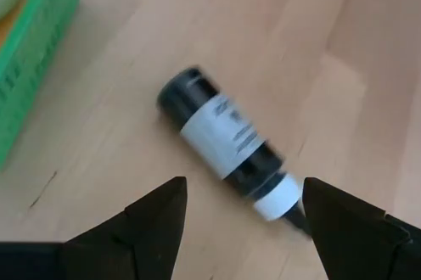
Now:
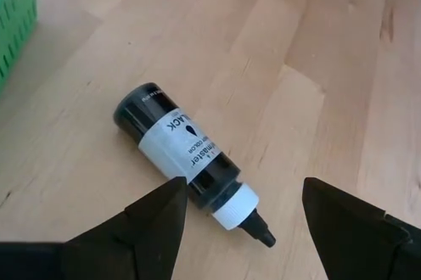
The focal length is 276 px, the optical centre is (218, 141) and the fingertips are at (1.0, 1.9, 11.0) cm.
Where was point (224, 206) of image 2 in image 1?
[266, 196]
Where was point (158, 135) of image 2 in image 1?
[201, 121]
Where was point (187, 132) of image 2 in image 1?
[231, 120]
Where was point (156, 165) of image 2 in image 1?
[198, 151]
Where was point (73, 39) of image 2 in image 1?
[113, 21]
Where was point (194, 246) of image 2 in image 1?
[234, 235]
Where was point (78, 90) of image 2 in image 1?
[120, 71]
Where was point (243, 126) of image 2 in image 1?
[282, 115]
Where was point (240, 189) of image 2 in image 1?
[284, 179]
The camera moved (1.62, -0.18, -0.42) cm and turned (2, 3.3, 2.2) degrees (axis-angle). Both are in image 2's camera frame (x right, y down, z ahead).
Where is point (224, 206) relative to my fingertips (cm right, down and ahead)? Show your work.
In image 1: (266, 196)
Lens distortion: small
Without the rotation = (266, 196) rotated by (-2, -3.3, -2.2) degrees = (252, 204)
Disparity in x = 252 − 224 = 28 px
Pixels from centre = 252 − 218 = 34 px
Depth = (focal length × move right − pixels from centre × move ahead) ÷ disparity = (276 × 1.62 − 34 × (-0.42)) ÷ 28 = (447.12 − (-14.28)) ÷ 28 = 461.4 ÷ 28 = 16.5 cm
Right of the camera = (x − centre x) × depth ÷ focal length = (224 − 218) × 16.5 ÷ 276 = 0.4 cm
Down from the camera = (y − centre y) × depth ÷ focal length = (206 − 141) × 16.5 ÷ 276 = 3.9 cm
Offset = (right, down, depth) − fingertips = (0.4, 3.9, 16.5) − (1.0, 1.9, 11.0) = (-0.6, 2.0, 5.5) cm
If I closed now, would that point be between the fingertips? no
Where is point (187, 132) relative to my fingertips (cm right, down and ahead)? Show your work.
In image 1: (231, 120)
Lens distortion: small
Without the rotation = (231, 120) rotated by (-2, -3.3, -2.2) degrees = (214, 130)
Disparity in x = 214 − 187 = 27 px
Pixels from centre = 214 − 218 = -4 px
Depth = (focal length × move right − pixels from centre × move ahead) ÷ disparity = (276 × 1.62 − (-4) × (-0.42)) ÷ 27 = (447.12 − 1.68) ÷ 27 = 445.44 ÷ 27 = 16.5 cm
Right of the camera = (x − centre x) × depth ÷ focal length = (187 − 218) × 16.5 ÷ 276 = -1.9 cm
Down from the camera = (y − centre y) × depth ÷ focal length = (132 − 141) × 16.5 ÷ 276 = -0.5 cm
Offset = (right, down, depth) − fingertips = (-1.9, -0.5, 16.5) − (1.0, 1.9, 11.0) = (-2.9, -2.4, 5.5) cm
If I closed now, would that point be between the fingertips? no
